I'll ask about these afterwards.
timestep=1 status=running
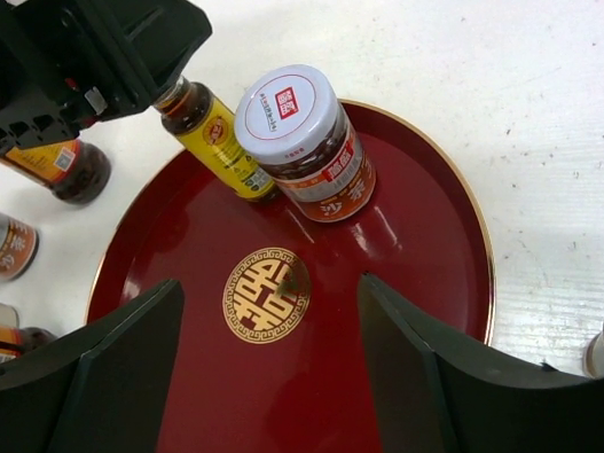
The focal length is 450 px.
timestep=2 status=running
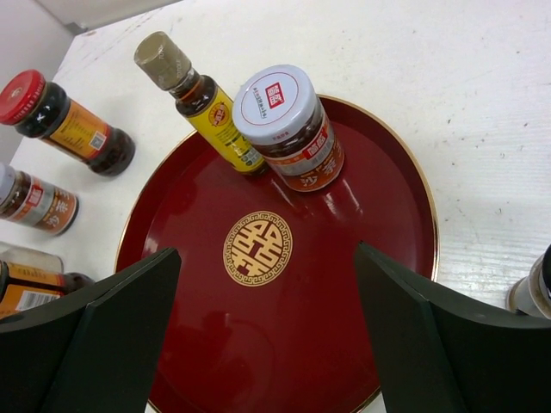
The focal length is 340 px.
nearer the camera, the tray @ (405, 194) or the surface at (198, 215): tray @ (405, 194)
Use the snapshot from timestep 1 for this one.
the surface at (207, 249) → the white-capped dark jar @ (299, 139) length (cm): 15.6
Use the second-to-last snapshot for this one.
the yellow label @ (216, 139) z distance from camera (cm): 28.4
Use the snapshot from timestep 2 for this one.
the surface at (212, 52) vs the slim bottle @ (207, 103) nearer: slim bottle @ (207, 103)
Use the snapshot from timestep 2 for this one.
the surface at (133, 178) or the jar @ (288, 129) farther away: surface at (133, 178)
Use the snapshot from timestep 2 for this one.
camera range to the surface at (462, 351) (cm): 6.2
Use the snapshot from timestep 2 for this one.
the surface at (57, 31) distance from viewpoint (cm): 72.2
